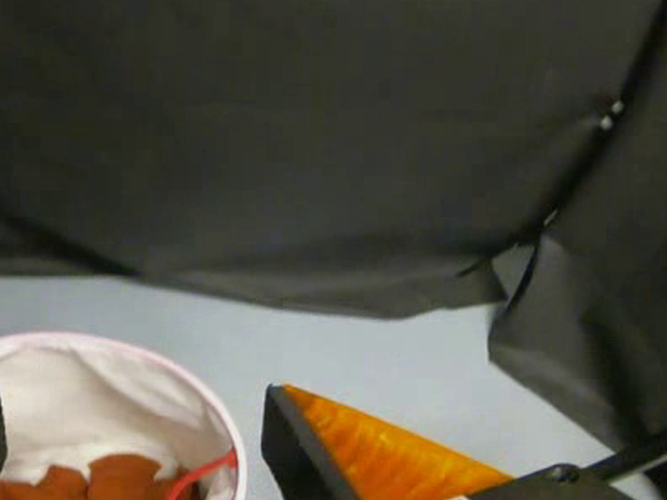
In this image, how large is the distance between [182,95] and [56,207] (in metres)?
0.342

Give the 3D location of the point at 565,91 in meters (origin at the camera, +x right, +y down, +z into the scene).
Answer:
(0.429, -0.275, 0.849)

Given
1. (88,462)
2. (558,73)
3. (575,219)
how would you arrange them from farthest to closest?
(575,219) > (558,73) > (88,462)

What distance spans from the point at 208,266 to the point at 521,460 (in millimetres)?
824

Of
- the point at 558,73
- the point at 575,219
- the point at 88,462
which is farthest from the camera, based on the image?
the point at 575,219

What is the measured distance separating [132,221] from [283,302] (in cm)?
38.2

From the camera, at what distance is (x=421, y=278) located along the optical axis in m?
1.187

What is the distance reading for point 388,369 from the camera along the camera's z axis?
3.601 feet

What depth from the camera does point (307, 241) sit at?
102.0 cm

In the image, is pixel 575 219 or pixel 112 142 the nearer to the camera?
pixel 112 142

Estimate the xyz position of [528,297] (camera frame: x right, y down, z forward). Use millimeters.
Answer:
(449, 131, 1162)

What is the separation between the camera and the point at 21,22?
1.799 ft

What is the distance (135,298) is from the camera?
1074 millimetres

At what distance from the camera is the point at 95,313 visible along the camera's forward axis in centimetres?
103.0

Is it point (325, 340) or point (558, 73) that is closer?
point (558, 73)

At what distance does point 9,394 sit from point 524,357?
1.043 m

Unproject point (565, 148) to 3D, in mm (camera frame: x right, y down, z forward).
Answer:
(463, -187, 960)

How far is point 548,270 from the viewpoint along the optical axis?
3.718 ft

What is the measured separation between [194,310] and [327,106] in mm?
569

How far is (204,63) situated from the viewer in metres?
0.667

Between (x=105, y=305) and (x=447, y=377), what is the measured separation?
744 mm

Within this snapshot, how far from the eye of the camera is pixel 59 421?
1.943 ft

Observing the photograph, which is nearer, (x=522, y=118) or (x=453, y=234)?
(x=522, y=118)
